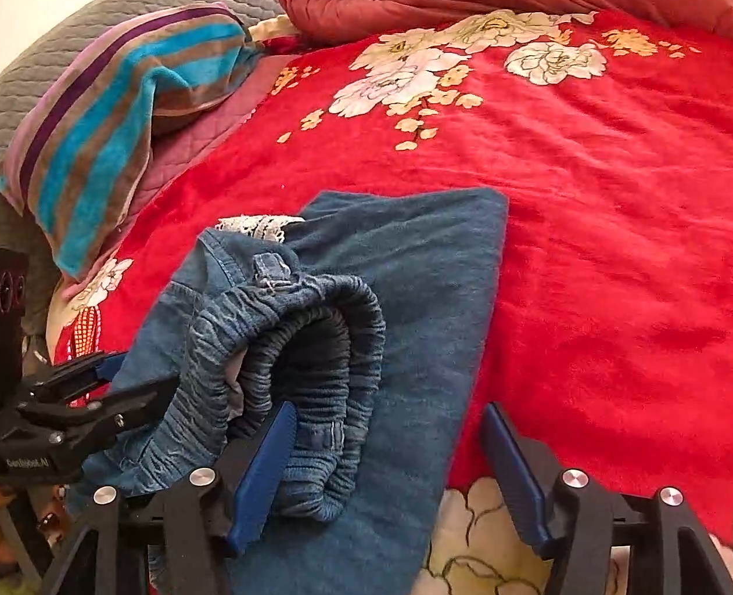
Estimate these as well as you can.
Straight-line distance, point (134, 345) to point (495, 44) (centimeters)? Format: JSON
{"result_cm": 44.4}
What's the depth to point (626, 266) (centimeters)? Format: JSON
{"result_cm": 11.9}
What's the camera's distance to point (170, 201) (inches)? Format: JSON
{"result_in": 16.2}
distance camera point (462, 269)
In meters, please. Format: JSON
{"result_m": 0.127}
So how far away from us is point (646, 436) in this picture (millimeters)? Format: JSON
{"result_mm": 80}
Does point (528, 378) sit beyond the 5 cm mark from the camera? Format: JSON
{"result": true}
